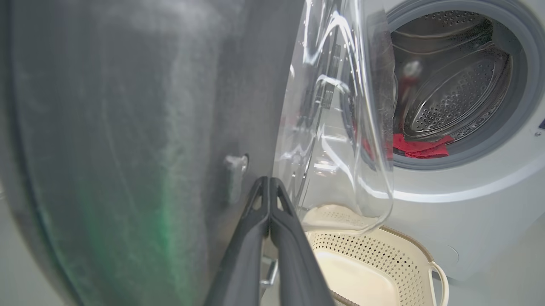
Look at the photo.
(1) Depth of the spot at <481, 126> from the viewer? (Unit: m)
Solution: 0.356 m.
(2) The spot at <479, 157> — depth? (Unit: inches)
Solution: 14.3 in.
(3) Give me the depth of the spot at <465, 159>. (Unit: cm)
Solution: 37.5 cm.
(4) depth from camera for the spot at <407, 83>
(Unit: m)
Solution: 0.580 m.
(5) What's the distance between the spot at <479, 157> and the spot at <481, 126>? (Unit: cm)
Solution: 5.7 cm.
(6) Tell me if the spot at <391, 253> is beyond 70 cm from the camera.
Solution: No.
